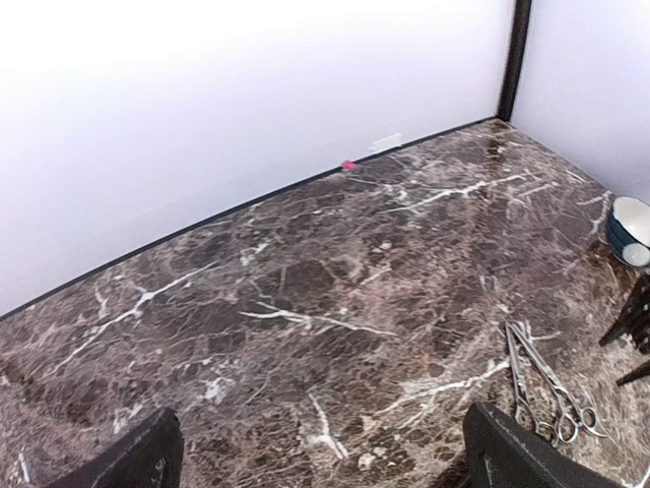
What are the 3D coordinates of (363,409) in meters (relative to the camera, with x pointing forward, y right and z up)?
(0.295, 0.043, -0.151)

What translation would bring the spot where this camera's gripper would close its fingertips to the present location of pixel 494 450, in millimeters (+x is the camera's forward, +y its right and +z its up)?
(-20, 44, 0)

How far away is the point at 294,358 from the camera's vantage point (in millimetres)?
338

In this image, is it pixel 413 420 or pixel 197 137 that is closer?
pixel 413 420

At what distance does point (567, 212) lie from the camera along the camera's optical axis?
44.8cm

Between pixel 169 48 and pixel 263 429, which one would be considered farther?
pixel 169 48

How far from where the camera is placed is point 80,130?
340 mm

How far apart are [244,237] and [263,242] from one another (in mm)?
31

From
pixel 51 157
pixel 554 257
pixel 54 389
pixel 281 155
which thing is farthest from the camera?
pixel 281 155

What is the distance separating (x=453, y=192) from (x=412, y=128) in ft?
0.602

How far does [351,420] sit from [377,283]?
16.1cm

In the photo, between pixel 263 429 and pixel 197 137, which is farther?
pixel 197 137

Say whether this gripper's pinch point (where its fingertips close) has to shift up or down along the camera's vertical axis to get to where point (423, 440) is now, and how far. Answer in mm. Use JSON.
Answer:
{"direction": "down", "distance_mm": 120}

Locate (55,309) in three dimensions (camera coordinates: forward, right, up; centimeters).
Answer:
(39.7, -37.5, -9.2)

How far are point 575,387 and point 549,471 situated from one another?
1.078 ft

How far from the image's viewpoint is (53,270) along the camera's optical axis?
423 millimetres

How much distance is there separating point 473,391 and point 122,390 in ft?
1.196

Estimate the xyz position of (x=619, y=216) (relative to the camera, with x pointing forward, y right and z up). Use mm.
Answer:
(349, 412, 39)

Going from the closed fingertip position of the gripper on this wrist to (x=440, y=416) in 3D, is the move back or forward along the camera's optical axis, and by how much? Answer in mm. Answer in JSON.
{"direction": "forward", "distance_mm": 189}

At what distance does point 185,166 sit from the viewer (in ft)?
1.466

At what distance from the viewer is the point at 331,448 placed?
0.272 meters

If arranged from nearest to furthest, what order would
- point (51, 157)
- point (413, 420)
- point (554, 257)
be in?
point (413, 420), point (51, 157), point (554, 257)

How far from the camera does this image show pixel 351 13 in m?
0.416

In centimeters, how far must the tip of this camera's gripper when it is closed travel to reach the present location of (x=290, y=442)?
22.4

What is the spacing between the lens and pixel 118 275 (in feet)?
1.422

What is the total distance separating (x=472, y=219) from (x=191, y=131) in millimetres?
400

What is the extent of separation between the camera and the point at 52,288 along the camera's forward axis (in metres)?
0.439
